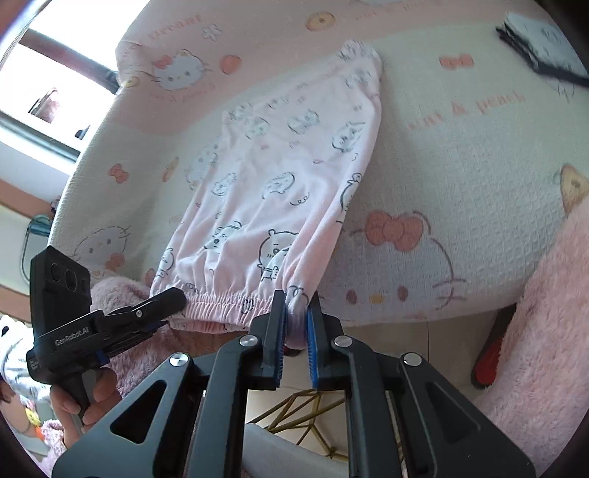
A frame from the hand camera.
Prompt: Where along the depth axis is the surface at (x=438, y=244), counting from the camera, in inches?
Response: 6.6 inches

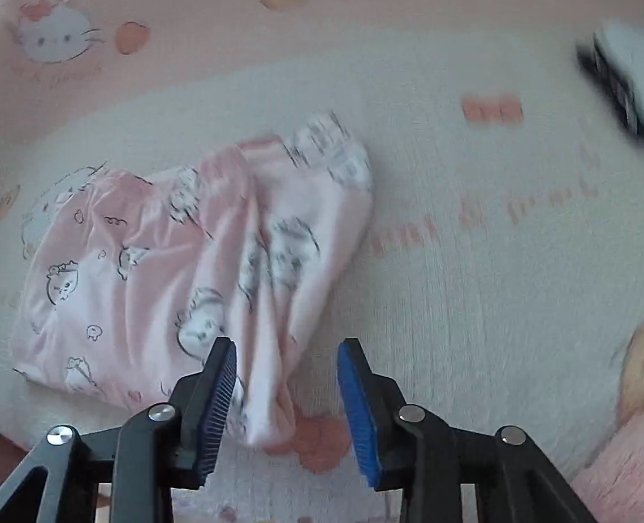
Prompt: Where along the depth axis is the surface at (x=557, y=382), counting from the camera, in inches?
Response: 7.6 inches

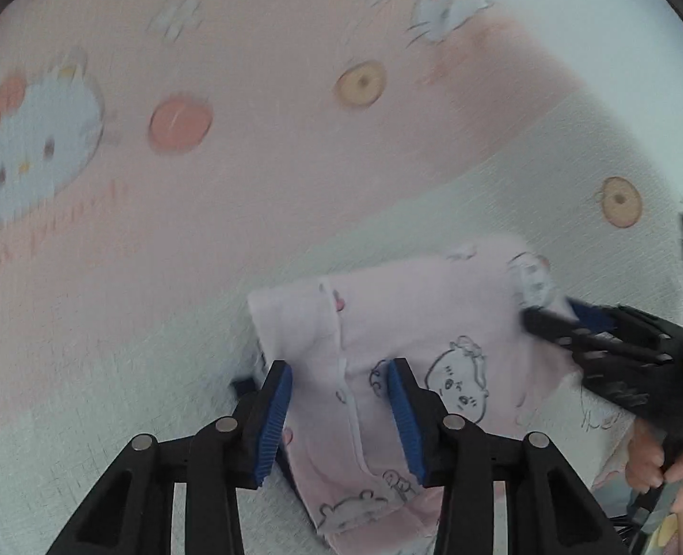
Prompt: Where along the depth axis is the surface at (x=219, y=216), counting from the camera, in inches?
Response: 8.9 inches

